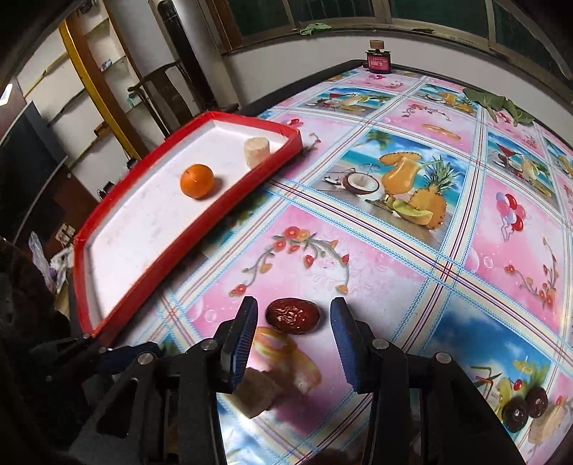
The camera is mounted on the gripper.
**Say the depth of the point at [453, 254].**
5.1 in.

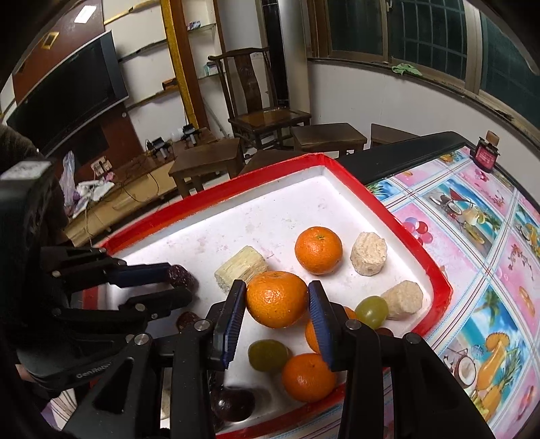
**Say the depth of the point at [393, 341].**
2.7 in.

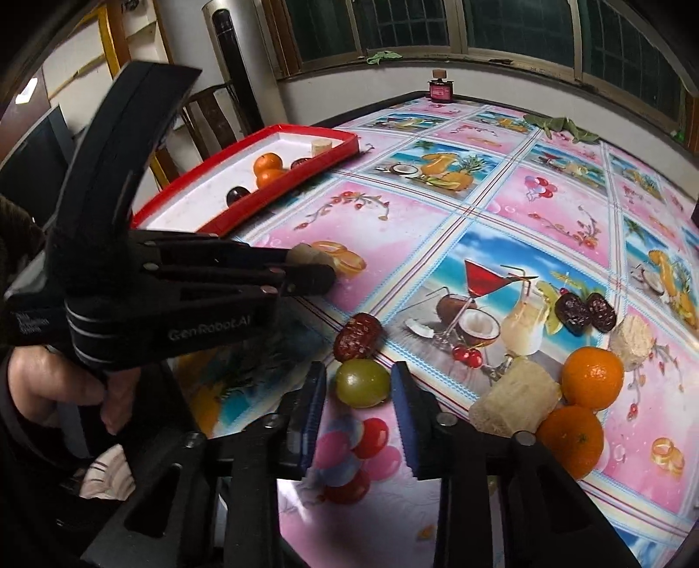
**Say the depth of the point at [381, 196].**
9.5 in.

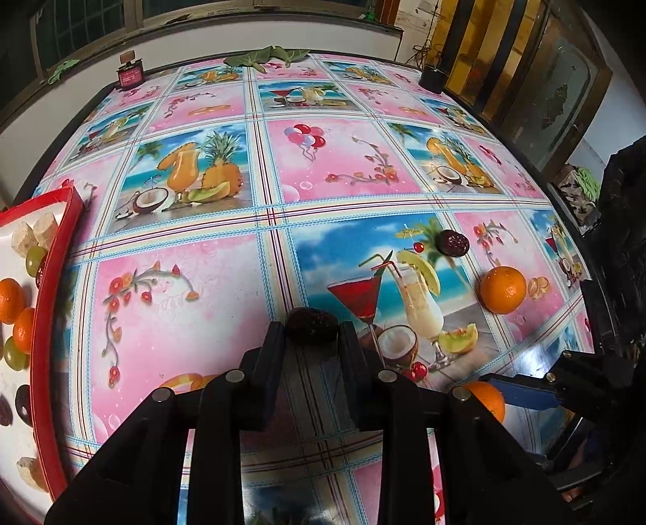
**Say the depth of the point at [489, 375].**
4.1 in.

